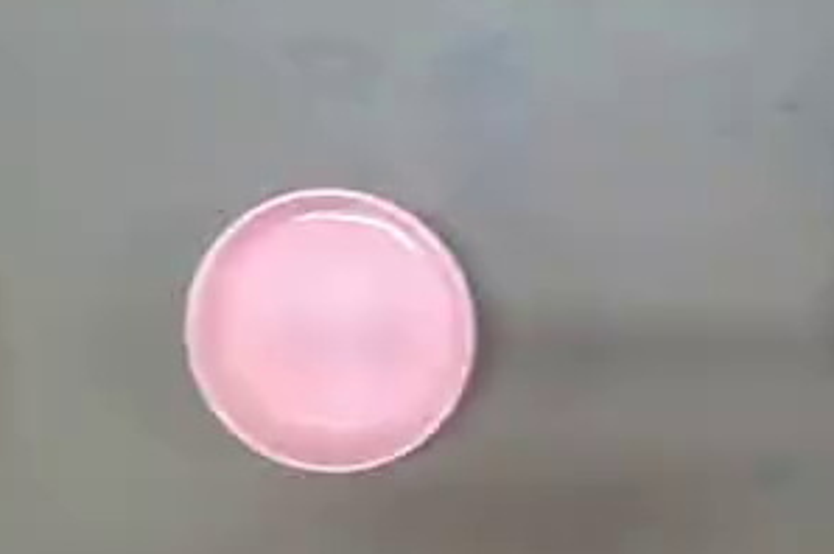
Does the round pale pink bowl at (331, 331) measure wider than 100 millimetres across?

Yes

